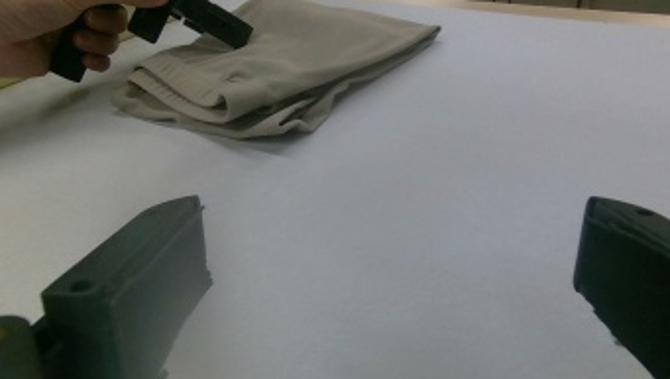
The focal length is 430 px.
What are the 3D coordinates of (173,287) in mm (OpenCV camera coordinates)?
(-29, 18, 78)

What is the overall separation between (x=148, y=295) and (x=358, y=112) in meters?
0.220

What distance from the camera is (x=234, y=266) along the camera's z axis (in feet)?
0.606

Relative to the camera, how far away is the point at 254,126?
259mm

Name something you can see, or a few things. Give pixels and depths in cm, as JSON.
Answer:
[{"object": "cloth", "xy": [289, 59], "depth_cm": 32.1}]

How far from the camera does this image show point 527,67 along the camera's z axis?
0.973 feet

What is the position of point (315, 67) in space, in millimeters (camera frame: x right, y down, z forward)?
(-13, -84, 293)

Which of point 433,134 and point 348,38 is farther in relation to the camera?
point 348,38

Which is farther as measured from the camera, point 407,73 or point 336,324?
point 407,73

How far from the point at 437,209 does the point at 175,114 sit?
0.609 ft

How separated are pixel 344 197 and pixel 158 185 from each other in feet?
0.345

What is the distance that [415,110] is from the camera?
0.880 ft

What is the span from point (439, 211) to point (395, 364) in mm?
78

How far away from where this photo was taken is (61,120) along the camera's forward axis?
12.40 inches

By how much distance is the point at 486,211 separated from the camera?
19.2 centimetres

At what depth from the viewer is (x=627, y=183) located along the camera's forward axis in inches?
7.63

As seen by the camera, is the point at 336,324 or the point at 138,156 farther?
the point at 138,156

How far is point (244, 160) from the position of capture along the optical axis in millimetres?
247
